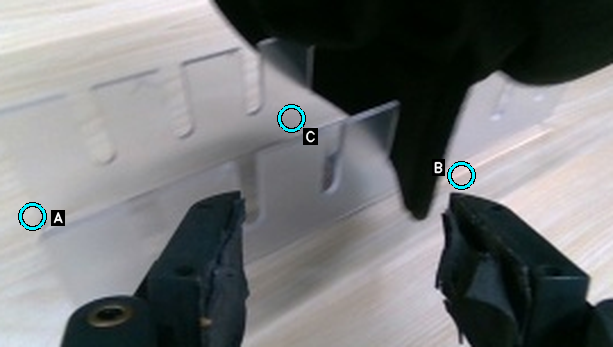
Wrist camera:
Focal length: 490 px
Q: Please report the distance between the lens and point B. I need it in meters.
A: 0.282 m
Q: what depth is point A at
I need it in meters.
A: 0.233 m
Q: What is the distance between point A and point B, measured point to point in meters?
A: 0.227 m
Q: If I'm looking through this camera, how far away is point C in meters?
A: 0.269 m
